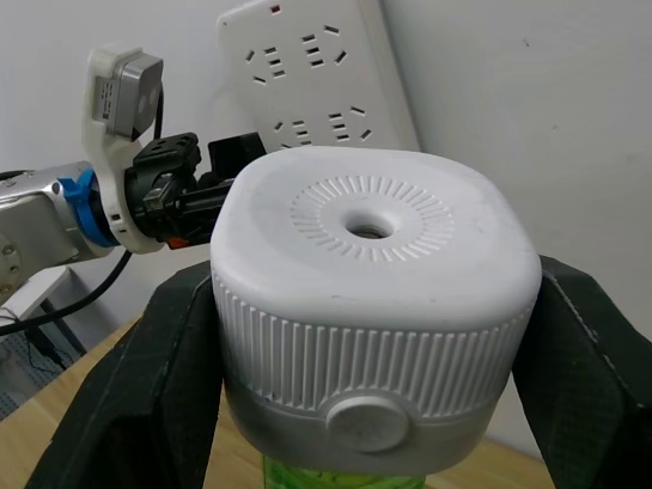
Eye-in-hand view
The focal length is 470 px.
The heater at (373, 277) is how far from the camera (m)?
=> 0.07 m.
How wide is the heater at (373, 277), so I know how far to open the claw (m)?
=> 0.05 m.
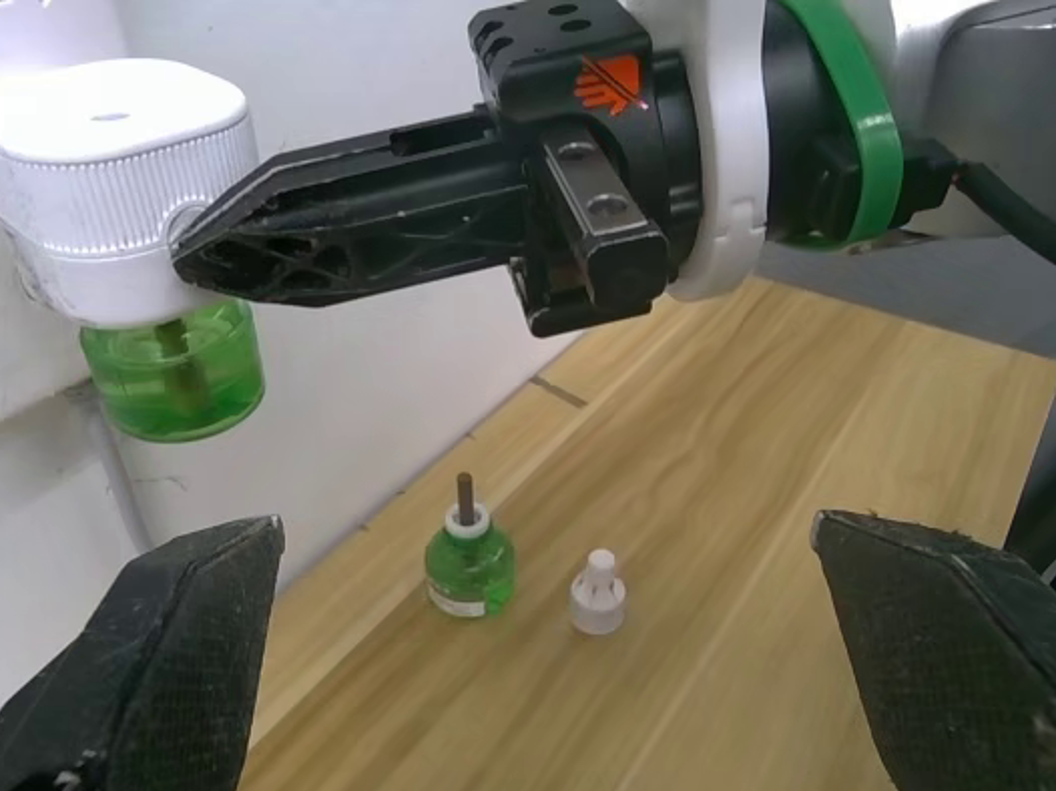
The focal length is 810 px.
The small white cap at (597, 591) is how far from the camera (m)?
=> 0.38 m.
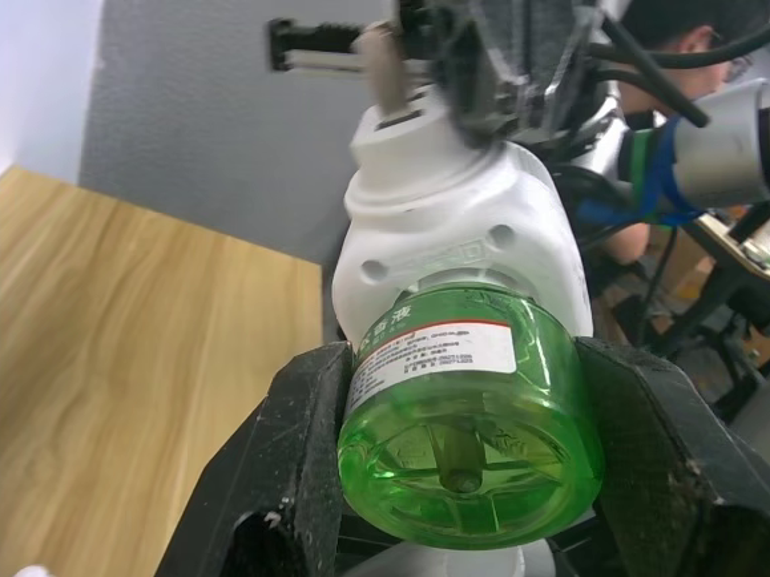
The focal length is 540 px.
The green liquid bottle at (462, 426) is how far from the camera (m)?
=> 0.08 m.
